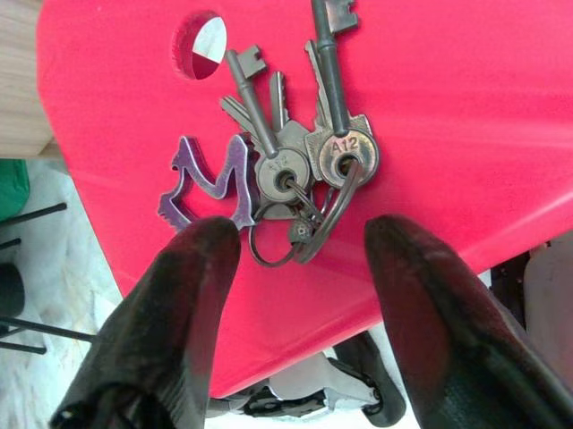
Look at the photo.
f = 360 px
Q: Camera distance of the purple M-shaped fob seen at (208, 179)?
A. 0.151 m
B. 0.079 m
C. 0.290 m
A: A
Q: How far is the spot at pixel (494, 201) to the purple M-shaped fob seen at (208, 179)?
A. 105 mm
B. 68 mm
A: A
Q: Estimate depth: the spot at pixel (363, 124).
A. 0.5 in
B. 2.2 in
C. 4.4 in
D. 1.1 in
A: C
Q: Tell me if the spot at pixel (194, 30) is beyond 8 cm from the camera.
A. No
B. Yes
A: B
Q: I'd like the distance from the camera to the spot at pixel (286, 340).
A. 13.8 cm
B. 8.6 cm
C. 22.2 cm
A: A
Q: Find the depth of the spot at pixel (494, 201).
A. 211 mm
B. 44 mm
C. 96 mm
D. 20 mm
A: C
